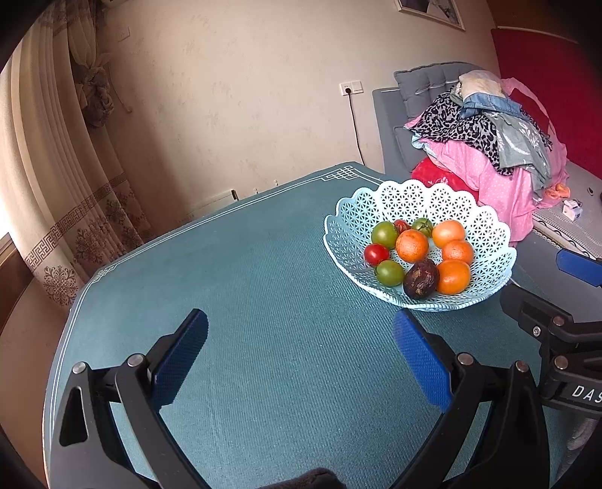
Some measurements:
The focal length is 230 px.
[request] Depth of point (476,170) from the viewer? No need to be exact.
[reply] Close to 87 cm.
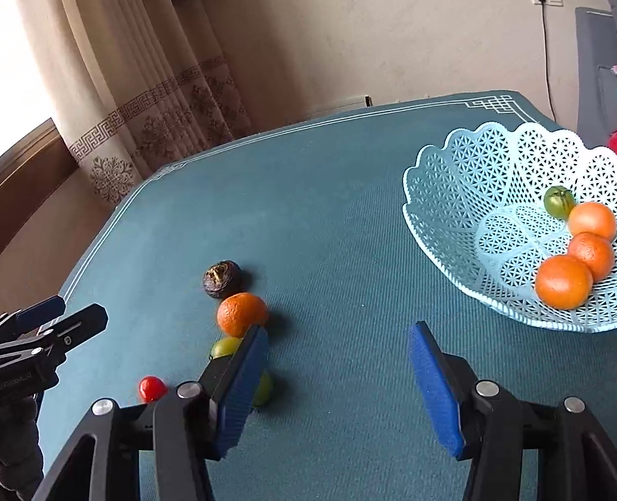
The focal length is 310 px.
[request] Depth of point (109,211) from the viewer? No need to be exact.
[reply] Close to 71 cm.
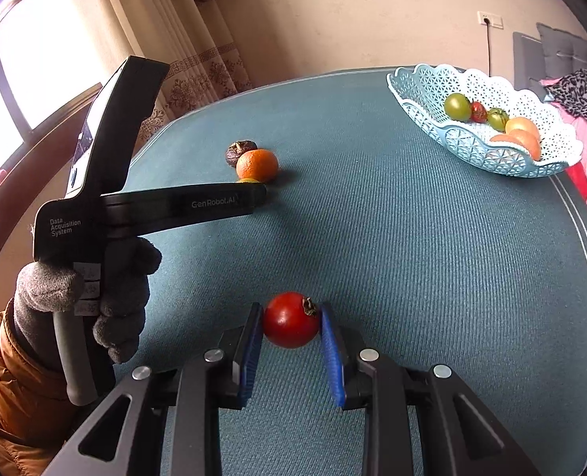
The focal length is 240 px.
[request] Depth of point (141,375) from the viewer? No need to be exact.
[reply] Close to 6 cm.
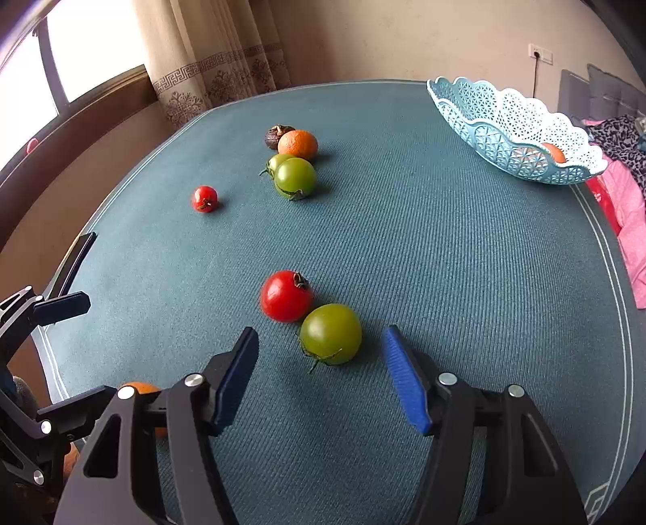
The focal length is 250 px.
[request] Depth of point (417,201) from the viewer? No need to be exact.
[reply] Close to 18 cm.
